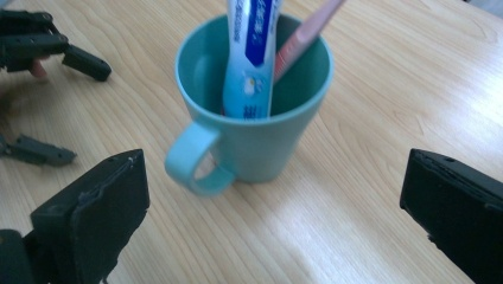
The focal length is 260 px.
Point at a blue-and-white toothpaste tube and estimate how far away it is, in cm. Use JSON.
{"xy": [254, 14], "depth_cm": 12.6}
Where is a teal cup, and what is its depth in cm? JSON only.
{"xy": [250, 146], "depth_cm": 14.1}
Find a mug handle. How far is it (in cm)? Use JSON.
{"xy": [199, 137], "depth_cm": 12.9}
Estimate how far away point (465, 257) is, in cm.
6.7
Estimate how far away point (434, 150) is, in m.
0.224
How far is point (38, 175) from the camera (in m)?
0.219
